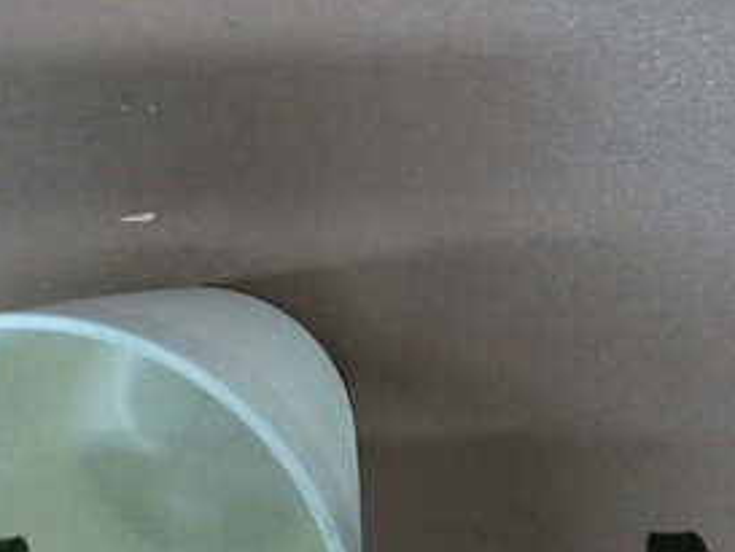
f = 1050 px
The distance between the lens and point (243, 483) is 203 mm.
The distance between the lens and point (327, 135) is 192 mm.
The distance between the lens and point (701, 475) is 195 mm.
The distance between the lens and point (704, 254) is 188 mm.
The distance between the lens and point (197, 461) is 204 mm.
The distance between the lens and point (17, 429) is 189 mm.
